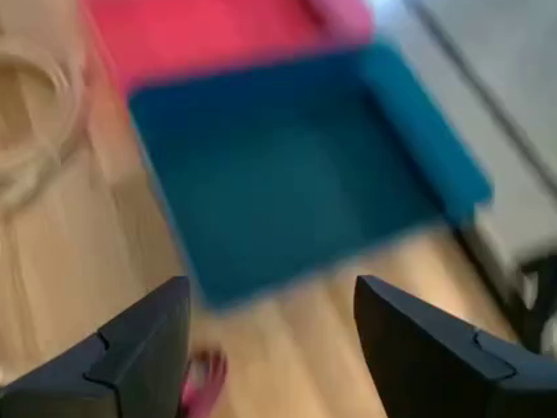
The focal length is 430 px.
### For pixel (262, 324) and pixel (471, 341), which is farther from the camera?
pixel (262, 324)

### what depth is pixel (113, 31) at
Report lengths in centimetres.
41.9

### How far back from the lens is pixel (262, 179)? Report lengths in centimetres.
38.3

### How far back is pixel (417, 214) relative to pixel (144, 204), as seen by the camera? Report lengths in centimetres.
6.1

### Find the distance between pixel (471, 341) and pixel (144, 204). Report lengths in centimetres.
30.9

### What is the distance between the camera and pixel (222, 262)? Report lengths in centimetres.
34.1

